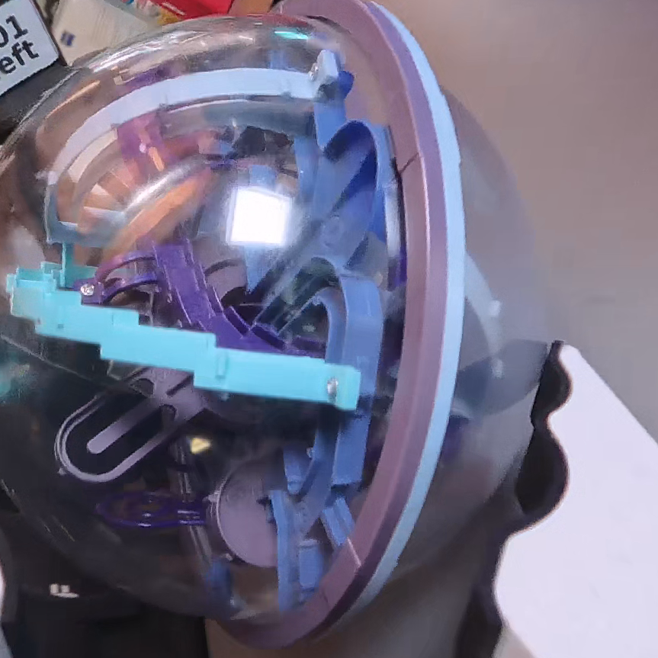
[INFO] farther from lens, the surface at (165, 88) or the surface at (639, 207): the surface at (639, 207)
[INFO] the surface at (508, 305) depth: 5.2in
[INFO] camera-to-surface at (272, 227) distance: 4.9in
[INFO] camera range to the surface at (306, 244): 4.8in
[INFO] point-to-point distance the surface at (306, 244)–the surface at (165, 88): 1.9in
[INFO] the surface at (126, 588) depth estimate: 5.2in
